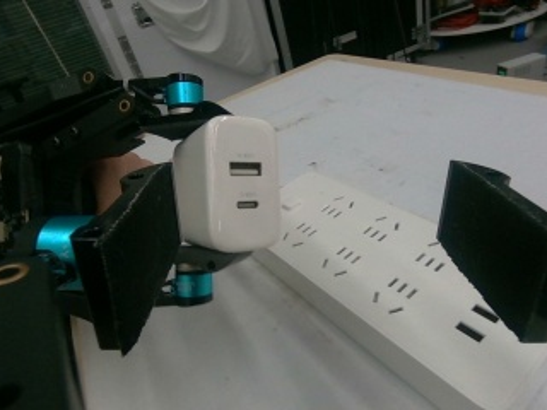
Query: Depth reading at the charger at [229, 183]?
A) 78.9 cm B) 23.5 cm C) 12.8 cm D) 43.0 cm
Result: C) 12.8 cm
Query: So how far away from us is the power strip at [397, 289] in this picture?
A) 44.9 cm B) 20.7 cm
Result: B) 20.7 cm
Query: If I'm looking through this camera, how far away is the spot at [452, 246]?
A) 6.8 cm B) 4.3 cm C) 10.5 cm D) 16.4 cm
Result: C) 10.5 cm
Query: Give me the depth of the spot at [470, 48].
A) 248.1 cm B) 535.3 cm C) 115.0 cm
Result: A) 248.1 cm
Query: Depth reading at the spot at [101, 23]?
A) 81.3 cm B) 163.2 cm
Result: B) 163.2 cm
